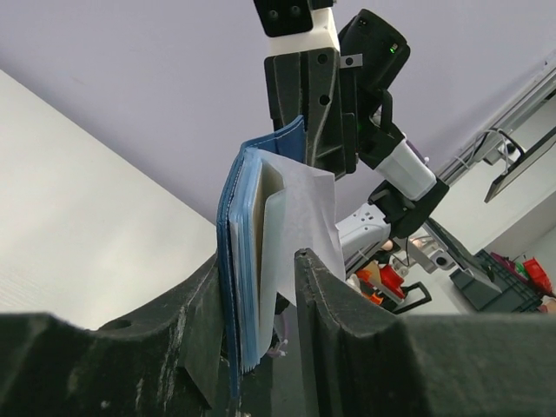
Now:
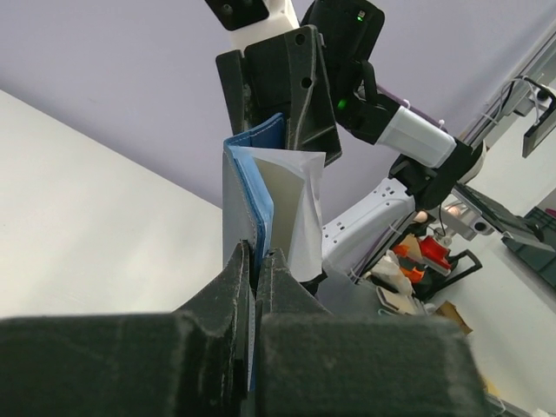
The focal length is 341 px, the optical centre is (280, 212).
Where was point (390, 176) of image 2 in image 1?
[370, 202]
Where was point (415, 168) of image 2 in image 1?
[395, 197]
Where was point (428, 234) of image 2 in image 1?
[389, 262]
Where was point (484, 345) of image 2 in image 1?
hidden
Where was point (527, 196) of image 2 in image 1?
[476, 239]
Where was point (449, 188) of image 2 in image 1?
[421, 222]
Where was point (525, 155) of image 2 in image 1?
[486, 201]
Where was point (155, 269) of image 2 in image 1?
[123, 264]
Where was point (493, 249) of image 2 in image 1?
[441, 284]
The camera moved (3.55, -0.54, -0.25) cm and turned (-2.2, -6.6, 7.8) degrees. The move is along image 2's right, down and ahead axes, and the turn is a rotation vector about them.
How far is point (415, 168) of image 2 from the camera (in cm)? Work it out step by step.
In image 1: (395, 197)
Lens distortion: small
With the camera's turn undone = (395, 197) rotated by (2.2, 6.6, -7.8) degrees = (437, 164)
Parallax in x = 437 - 415 = 22 px
Pixels from centre = 437 - 280 = 157 px
Depth = (focal length × move right - pixels from centre × move ahead) / parallax = (341 × 3.55 - 157 × (-0.25)) / 22 = (1210.55 - (-39.25)) / 22 = 1249.8 / 22 = 56.8 cm
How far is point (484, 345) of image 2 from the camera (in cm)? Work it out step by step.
In image 1: hidden, so can't triangulate
Estimated depth ≈ 244.2 cm
